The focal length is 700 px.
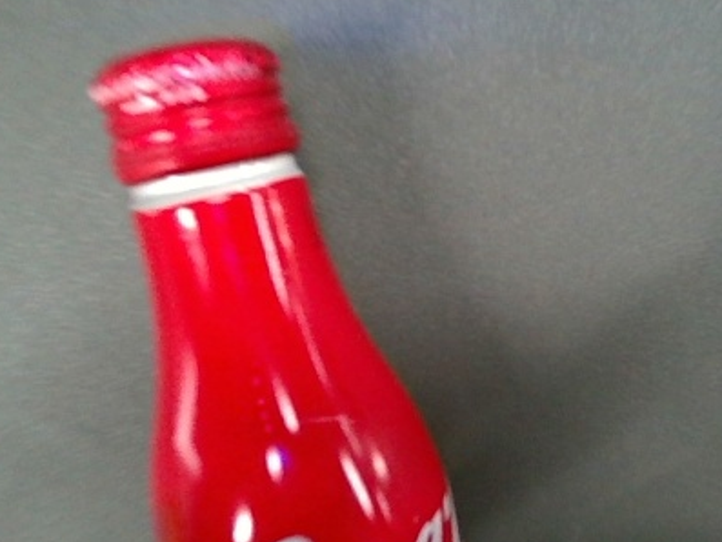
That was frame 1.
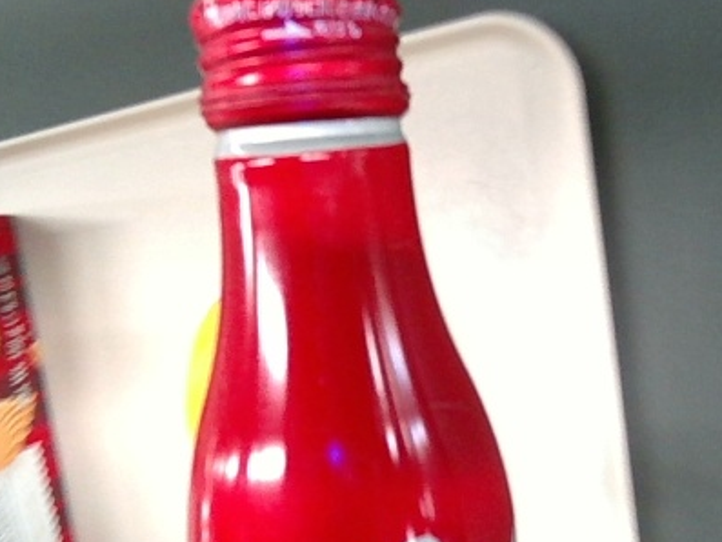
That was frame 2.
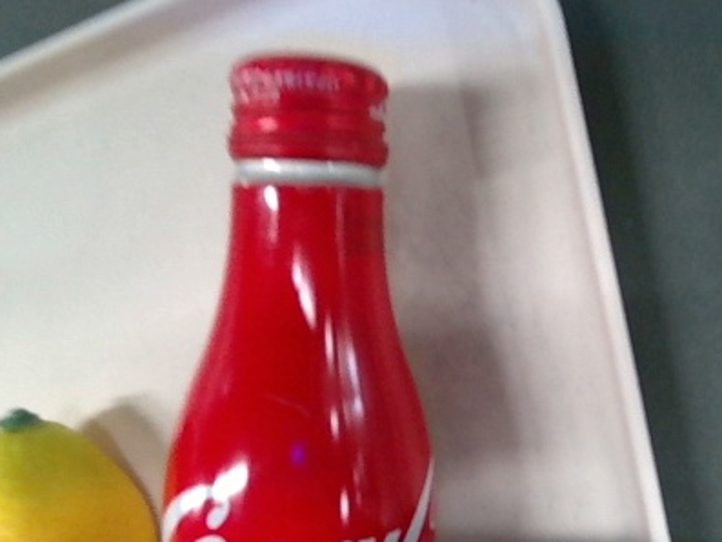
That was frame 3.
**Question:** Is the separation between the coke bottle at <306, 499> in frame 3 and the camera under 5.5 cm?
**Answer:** Nope

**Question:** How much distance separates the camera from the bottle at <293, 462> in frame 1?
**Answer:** Approximately 9.8 cm

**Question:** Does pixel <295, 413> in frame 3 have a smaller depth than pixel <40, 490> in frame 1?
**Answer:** Yep

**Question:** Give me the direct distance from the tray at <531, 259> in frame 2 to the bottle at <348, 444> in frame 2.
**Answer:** Approximately 20.7 cm

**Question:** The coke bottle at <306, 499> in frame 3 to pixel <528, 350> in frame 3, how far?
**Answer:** Approximately 6.1 cm

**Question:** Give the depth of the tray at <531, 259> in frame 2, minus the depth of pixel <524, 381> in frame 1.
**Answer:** 13.9 cm

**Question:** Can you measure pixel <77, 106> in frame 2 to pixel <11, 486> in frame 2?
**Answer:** Approximately 18.9 cm

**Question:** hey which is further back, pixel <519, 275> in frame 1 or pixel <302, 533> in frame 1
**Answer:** Pixel <519, 275> in frame 1

